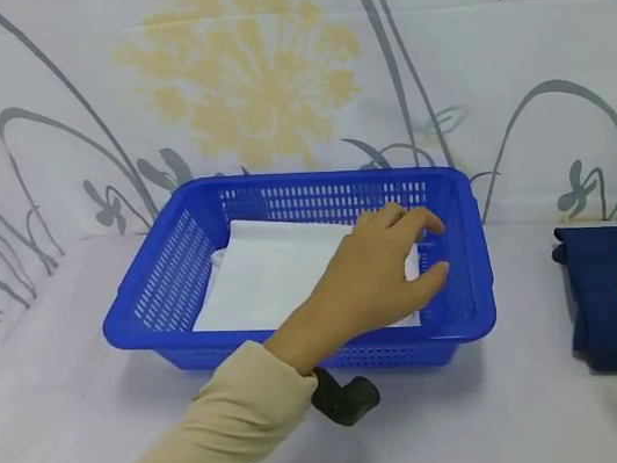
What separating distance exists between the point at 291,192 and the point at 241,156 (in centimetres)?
7.9

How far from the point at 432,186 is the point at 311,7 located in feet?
0.896

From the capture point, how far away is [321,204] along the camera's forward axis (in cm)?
70.4

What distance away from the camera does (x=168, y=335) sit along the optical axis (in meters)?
0.576

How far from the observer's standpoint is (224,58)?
59.5 centimetres

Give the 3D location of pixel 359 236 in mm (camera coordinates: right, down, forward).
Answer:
(40, 4, 443)

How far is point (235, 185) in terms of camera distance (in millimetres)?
714

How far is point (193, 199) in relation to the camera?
2.294ft

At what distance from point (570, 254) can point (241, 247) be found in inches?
15.01

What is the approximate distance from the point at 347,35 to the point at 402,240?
26.5cm

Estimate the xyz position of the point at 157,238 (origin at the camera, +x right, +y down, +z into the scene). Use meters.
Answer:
(-0.163, 0.007, 0.631)

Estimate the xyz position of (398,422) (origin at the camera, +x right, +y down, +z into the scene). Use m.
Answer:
(0.082, 0.191, 0.518)

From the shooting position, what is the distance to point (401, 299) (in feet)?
1.322

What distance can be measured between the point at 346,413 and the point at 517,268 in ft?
1.104

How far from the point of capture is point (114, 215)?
2.580ft

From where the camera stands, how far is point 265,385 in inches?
14.41

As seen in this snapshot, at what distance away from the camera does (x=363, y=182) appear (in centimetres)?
68.7
